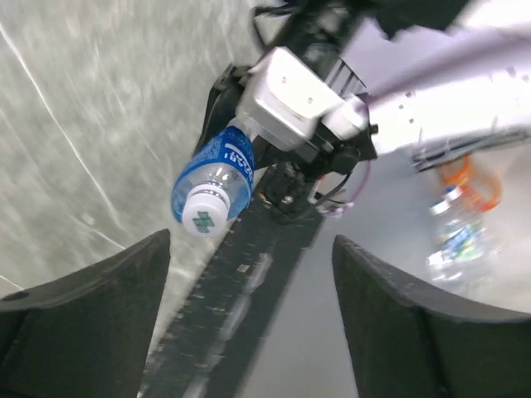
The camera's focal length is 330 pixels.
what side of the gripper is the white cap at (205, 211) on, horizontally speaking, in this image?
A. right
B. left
B.
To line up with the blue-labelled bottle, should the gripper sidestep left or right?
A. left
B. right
A.
